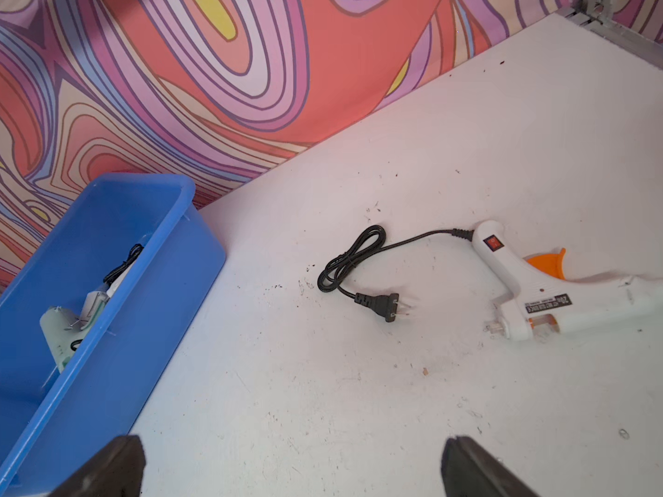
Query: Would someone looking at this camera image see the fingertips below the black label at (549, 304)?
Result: Yep
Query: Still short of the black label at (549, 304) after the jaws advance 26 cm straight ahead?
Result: Nope
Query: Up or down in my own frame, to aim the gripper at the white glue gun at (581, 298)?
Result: down
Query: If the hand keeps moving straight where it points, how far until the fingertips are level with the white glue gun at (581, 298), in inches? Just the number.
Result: 5.9
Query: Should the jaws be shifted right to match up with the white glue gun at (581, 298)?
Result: Yep
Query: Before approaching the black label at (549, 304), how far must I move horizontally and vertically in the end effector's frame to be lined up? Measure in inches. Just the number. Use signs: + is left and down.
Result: -7.9, 1.6
